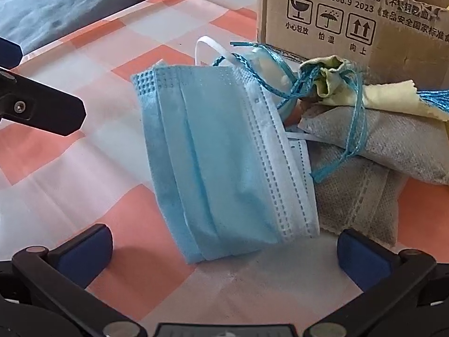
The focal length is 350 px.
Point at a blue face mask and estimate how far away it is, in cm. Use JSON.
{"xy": [223, 155], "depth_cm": 13.6}
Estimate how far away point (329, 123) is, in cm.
16.0
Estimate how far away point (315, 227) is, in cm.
12.9
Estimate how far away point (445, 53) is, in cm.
18.9
